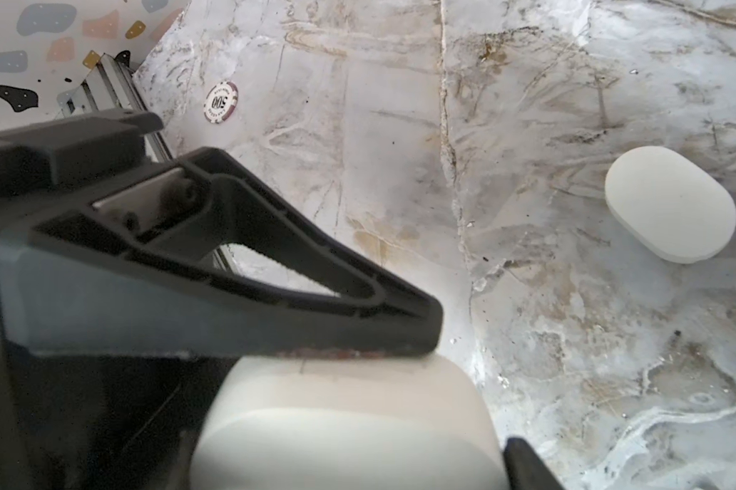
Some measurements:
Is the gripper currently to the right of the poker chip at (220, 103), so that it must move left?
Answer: yep
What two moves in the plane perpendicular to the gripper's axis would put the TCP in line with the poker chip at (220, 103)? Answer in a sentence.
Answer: Move the gripper 117 millimetres to the left and 49 millimetres down.
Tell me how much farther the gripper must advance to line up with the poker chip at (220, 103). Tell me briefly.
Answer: Approximately 383 millimetres.
